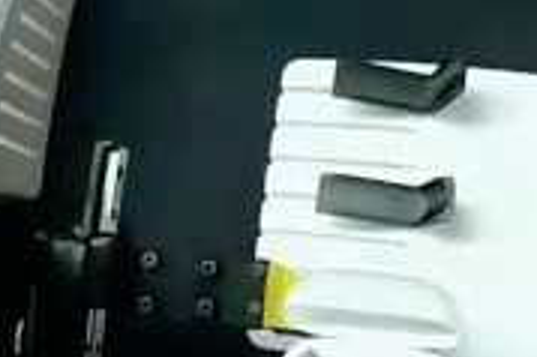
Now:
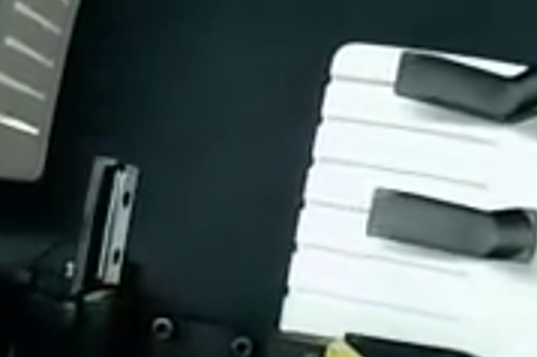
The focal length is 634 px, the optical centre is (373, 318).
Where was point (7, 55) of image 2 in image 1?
[7, 88]
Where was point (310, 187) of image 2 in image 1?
[269, 181]
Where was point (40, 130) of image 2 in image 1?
[37, 153]
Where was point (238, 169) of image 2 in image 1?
[208, 172]
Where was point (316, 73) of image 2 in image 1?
[269, 87]
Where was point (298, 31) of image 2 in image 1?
[252, 53]
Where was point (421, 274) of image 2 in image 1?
[364, 244]
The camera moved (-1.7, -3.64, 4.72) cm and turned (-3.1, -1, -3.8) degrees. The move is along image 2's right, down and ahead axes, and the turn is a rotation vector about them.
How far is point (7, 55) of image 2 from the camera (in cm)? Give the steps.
Match in image 1: (7, 88)
Lens distortion: too large to triangulate
Depth by eye ~ 26.5 cm
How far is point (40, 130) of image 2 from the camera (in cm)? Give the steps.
Match in image 1: (37, 153)
Lens distortion: too large to triangulate
Depth by eye ~ 31.3 cm
